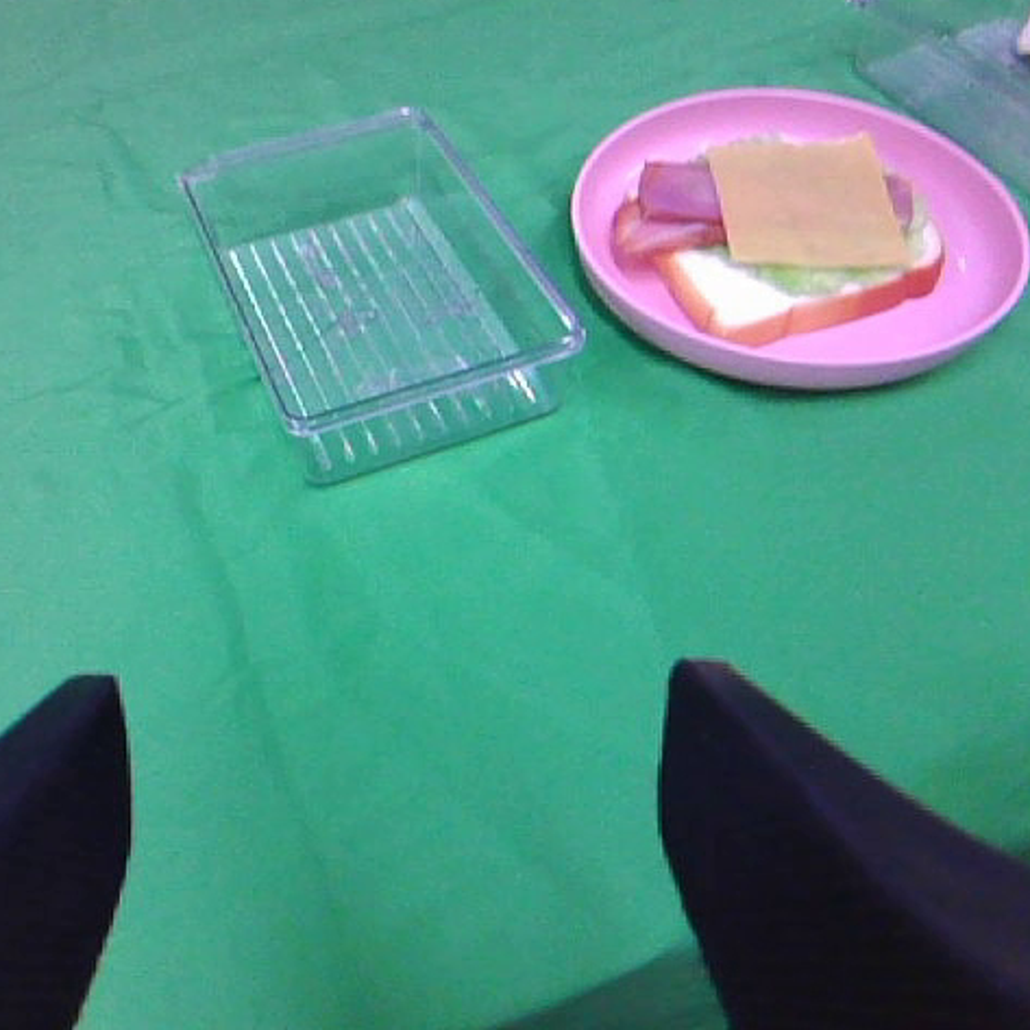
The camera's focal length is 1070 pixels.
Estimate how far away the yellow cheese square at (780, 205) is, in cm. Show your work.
Real span ≈ 8.1 cm
Edges: (721, 210), (890, 198)
Span in the image = √((890 - 721)² + (210 - 198)²) = 169 px
Distance from the camera = focal length × real span / span in the image = 1070 × 8.1 / 169 = 51.3 cm
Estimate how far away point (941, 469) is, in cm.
45.9
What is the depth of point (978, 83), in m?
0.638
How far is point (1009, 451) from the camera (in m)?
0.463
